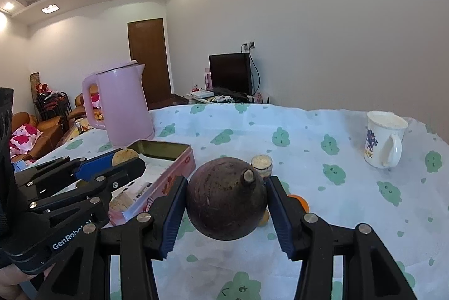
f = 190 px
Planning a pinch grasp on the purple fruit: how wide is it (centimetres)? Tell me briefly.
The purple fruit: about 4.4 cm.
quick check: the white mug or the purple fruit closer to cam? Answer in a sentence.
The purple fruit is the nearer one.
